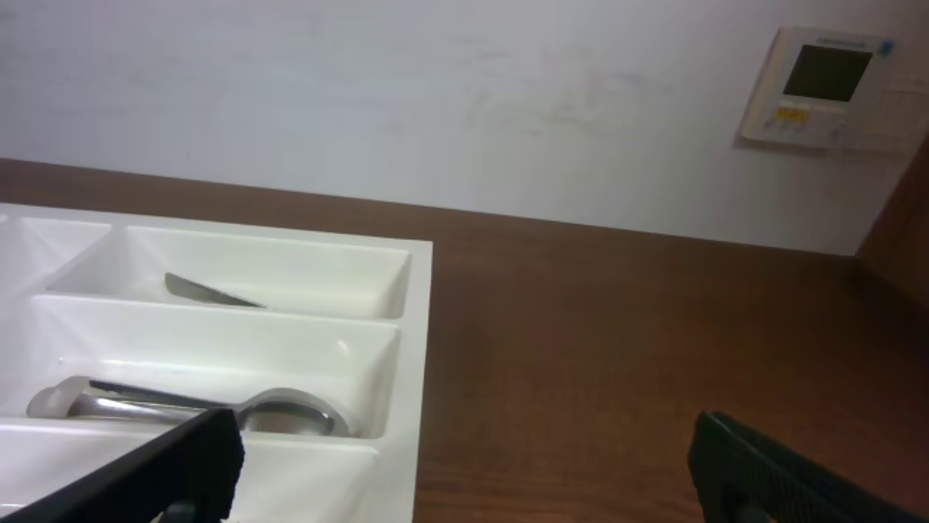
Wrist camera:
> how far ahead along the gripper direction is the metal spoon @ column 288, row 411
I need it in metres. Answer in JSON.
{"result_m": 0.15}
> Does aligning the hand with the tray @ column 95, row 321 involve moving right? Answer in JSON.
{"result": false}
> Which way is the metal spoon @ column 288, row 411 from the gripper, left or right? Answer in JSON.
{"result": "left"}
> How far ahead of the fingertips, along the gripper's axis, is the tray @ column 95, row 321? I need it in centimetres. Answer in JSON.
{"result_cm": 19}
